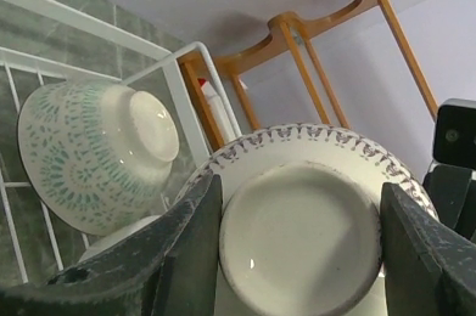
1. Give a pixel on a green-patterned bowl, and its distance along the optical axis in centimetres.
column 93, row 154, 29.1 centimetres
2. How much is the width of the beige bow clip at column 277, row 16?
I'd need a view that shows the beige bow clip, and this one doesn't.
